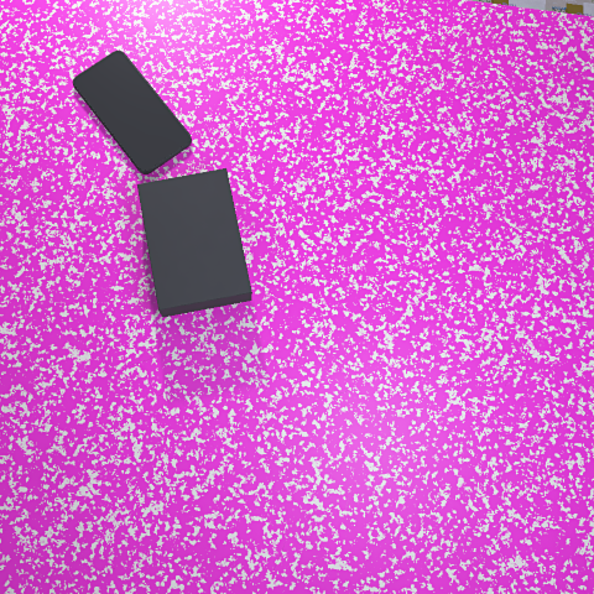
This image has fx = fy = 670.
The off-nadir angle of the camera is 14°.
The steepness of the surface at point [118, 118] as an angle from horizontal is 0°.
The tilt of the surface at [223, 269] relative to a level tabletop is 0°.
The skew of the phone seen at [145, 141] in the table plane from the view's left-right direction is 52°.
